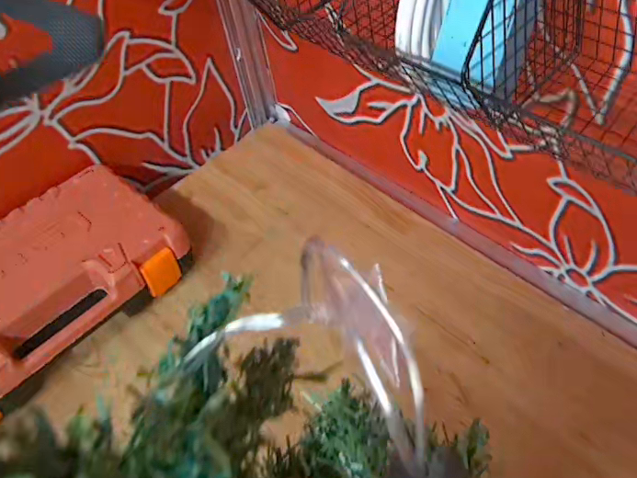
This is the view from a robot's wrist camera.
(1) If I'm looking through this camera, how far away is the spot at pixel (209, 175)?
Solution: 83.7 centimeters
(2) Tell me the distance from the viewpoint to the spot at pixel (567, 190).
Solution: 56.5 centimeters
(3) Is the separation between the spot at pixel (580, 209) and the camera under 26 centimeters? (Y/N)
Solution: N
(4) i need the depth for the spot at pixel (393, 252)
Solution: 69.4 centimeters
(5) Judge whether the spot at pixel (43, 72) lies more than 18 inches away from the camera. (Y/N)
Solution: N
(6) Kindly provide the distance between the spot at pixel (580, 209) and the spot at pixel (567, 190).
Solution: 2.1 centimeters
